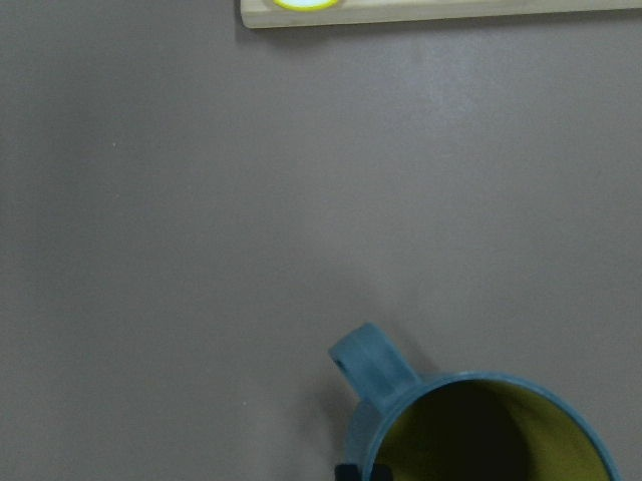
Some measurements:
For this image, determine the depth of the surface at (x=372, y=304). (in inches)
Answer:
approximately 10.5 inches
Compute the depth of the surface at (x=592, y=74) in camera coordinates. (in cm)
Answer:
approximately 28.9 centimeters
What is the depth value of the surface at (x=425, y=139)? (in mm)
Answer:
approximately 283 millimeters
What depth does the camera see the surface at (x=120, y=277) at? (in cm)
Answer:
approximately 27.1 centimeters
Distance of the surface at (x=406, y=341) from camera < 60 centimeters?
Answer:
yes
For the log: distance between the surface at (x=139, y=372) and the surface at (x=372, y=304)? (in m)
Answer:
approximately 0.137 meters
